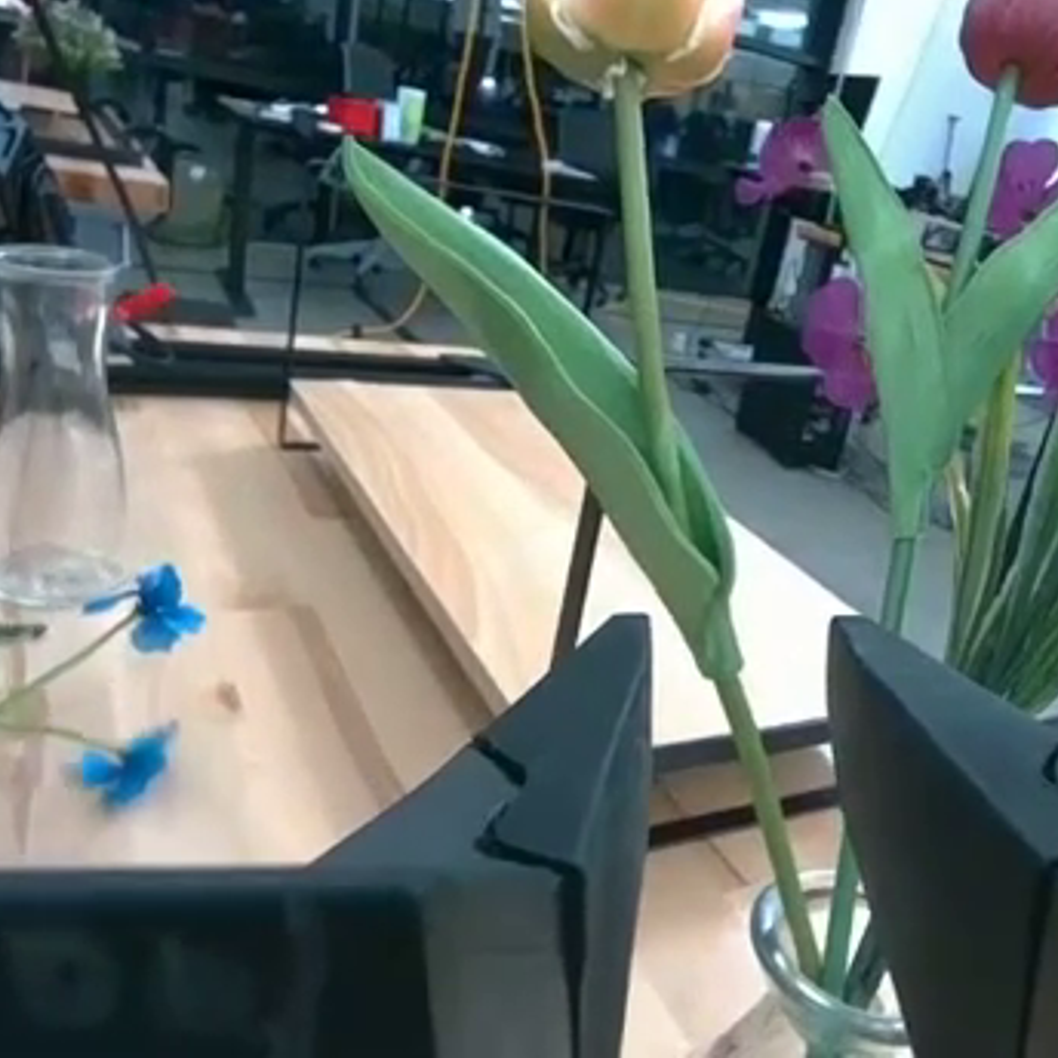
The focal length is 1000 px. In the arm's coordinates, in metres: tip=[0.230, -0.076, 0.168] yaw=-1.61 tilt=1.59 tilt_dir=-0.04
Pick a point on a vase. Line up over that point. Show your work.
Vase: at (53, 438)
Spot straight below the gripper: below the image
Error right in the image ≈ -0.251 m
Error up in the image ≈ 0.300 m
Image right, in the arm's axes = (cos(yaw), sin(yaw)) = (cos(-1.61), sin(-1.61)) = (-0.039, -0.999)
Image up, in the arm's axes = (-sin(yaw), cos(yaw)) = (0.999, -0.039)
Move = error right × image right + error up × image up = -0.251 × (-0.039, -0.999) + 0.300 × (0.999, -0.039) = (0.309, 0.239) m
New position = tip + move = (0.230, -0.076) + (0.309, 0.239) = (0.539, 0.163) m
Distance to move = √(0.309² + 0.239²) = 0.391 m
Lined up to begin with (within 0.02 m)? 0.391 ≥ 0.02, so no
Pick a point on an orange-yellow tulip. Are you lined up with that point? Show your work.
Orange-yellow tulip: at (622, 7)
Spot straight below the gripper: below the image
Error right in the image ≈ -0.031 m
Error up in the image ≈ 0.079 m
Image right, in the arm's axes = (cos(yaw), sin(yaw)) = (cos(-1.61), sin(-1.61)) = (-0.039, -0.999)
Image up, in the arm's axes = (-sin(yaw), cos(yaw)) = (0.999, -0.039)
Move = error right × image right + error up × image up = -0.031 × (-0.039, -0.999) + 0.079 × (0.999, -0.039) = (0.080, 0.028) m
New position = tip + move = (0.230, -0.076) + (0.080, 0.028) = (0.310, -0.048) m
Distance to move = √(0.080² + 0.028²) = 0.085 m
Lined up (within 0.02 m)? 0.085 ≥ 0.02, so no
